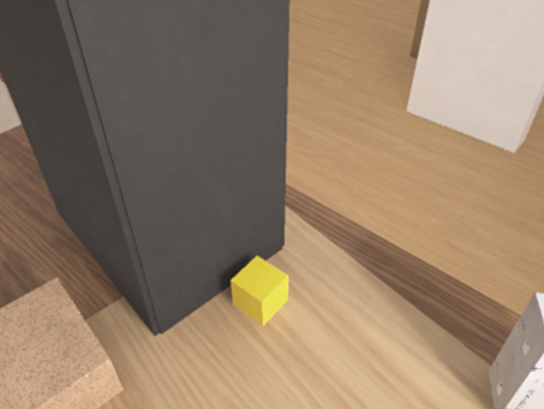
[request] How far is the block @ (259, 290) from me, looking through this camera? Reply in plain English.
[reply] I'd estimate 626 mm.
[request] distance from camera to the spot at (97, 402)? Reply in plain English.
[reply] Maybe 563 mm.
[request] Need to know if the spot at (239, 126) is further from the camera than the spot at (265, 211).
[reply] nope
